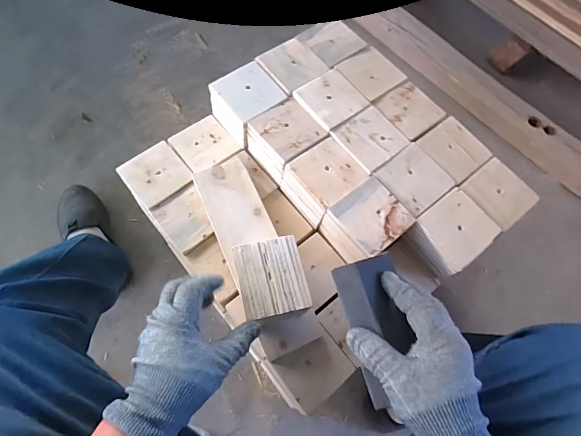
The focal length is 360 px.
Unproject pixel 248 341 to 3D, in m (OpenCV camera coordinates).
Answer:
(-0.044, 0.129, 0.380)

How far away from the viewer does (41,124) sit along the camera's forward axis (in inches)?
38.50

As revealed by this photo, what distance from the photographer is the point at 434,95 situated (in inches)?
44.15

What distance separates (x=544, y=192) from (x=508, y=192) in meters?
0.579

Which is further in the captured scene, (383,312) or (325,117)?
(325,117)

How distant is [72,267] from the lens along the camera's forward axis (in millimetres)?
620

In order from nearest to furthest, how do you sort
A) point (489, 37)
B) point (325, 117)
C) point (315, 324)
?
point (315, 324) < point (325, 117) < point (489, 37)

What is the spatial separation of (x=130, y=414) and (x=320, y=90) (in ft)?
1.639

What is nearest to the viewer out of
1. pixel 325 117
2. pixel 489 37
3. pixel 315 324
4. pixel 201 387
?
pixel 201 387

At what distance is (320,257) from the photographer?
0.560 metres

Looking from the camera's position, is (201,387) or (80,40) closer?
(201,387)

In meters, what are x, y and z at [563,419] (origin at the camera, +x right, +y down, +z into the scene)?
(0.254, 0.187, 0.336)

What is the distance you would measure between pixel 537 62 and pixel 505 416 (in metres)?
1.194

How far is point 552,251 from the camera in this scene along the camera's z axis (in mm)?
951

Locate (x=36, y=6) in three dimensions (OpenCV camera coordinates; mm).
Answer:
(-826, -689, 1183)

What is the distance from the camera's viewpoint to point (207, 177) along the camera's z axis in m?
0.577

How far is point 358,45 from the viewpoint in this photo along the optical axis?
63.0 cm

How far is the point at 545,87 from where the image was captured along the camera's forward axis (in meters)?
1.155

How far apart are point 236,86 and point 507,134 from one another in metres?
0.803

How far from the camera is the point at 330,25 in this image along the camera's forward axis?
0.652 meters

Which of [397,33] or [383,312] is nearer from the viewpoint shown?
[383,312]

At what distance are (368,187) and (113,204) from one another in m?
0.658

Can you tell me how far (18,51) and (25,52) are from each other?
0.061 ft
